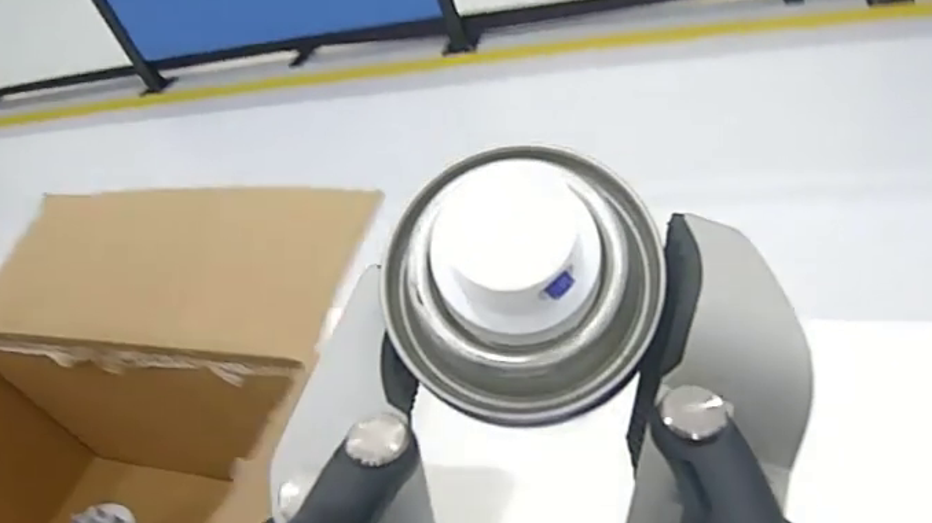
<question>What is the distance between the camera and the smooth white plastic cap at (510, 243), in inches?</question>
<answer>That's 3.6 in.</answer>
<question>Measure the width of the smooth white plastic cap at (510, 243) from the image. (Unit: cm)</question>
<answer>2.4 cm</answer>
